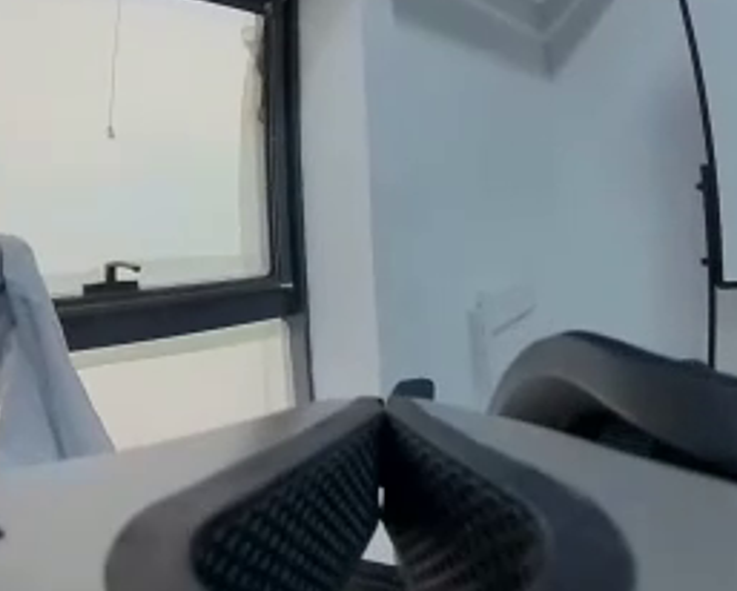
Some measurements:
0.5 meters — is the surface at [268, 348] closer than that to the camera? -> No.
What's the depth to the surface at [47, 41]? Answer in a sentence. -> The scene depth at the surface at [47, 41] is 0.670 meters.
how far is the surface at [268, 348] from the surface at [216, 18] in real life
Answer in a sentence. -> Between the surface at [216, 18] and the surface at [268, 348], the distance is 0.852 meters.
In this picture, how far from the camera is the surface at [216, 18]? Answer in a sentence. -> The surface at [216, 18] lies at roughly 0.893 meters from the camera.
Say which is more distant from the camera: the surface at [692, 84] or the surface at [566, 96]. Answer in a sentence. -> Of the surface at [692, 84] and the surface at [566, 96], the camera is farther from the surface at [566, 96].
